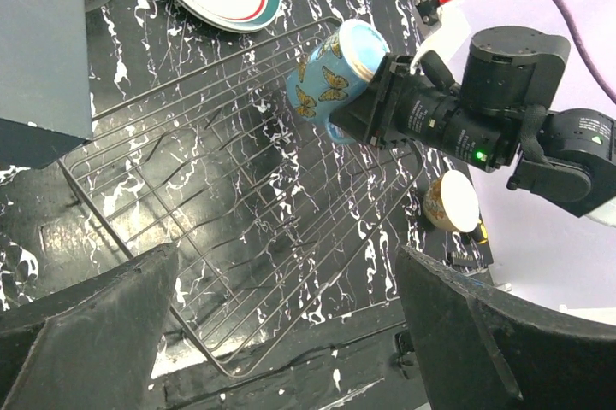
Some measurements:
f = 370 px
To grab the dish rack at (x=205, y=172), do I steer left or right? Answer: Left
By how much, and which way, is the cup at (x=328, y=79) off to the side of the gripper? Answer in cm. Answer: Right 4.6 cm
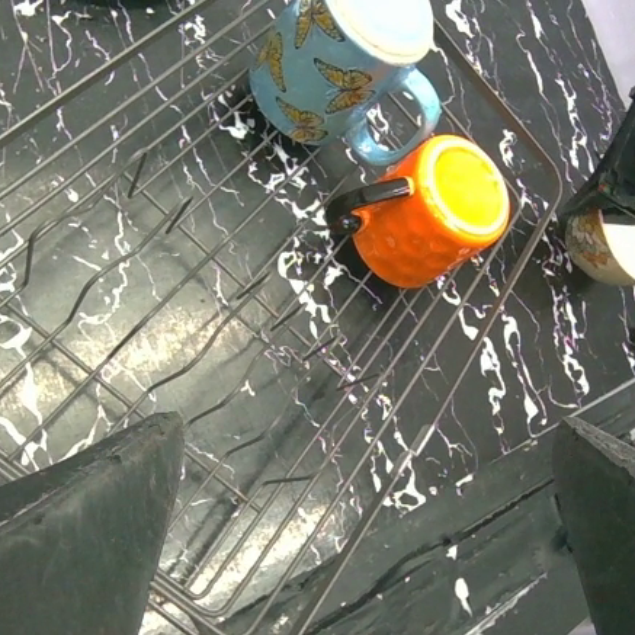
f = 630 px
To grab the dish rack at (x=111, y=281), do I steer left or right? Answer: Left
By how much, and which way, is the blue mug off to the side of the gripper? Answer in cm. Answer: Left 1.5 cm
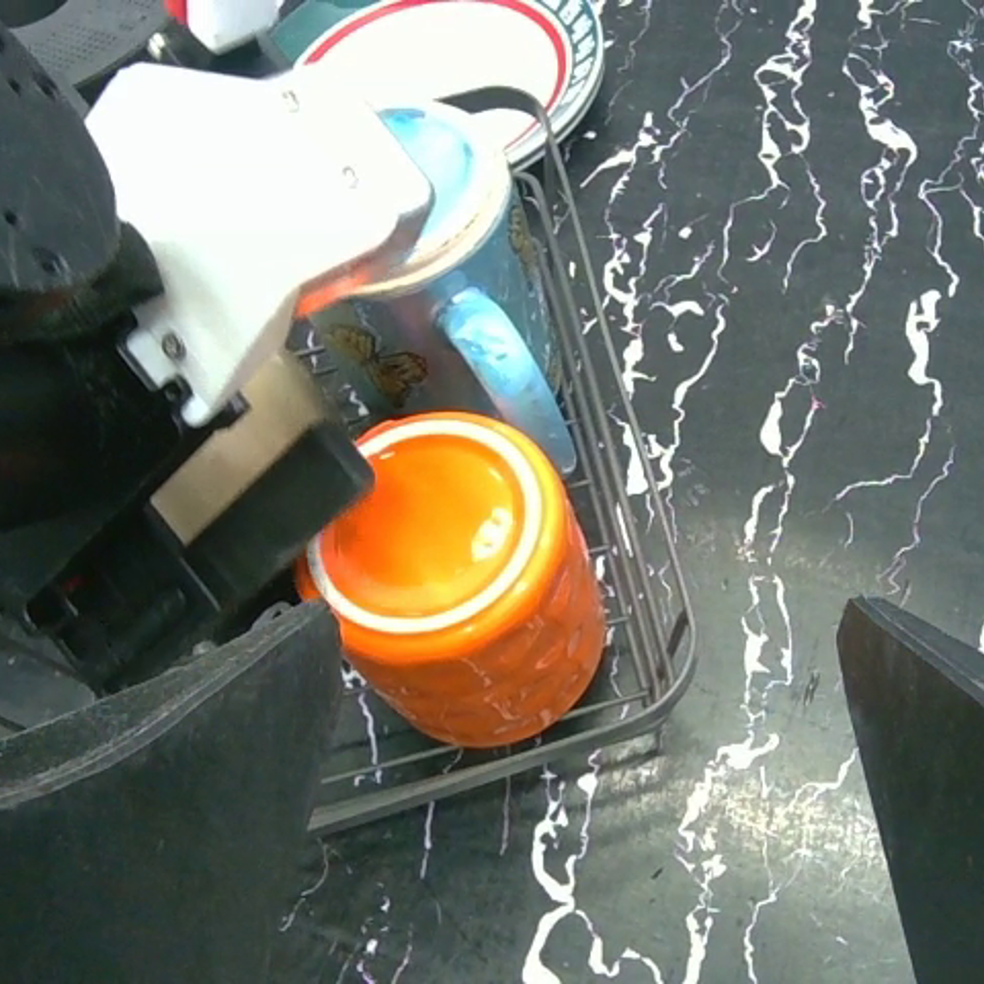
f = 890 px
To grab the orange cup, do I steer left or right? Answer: Left
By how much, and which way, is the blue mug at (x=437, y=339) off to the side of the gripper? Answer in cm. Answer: Left 4.4 cm
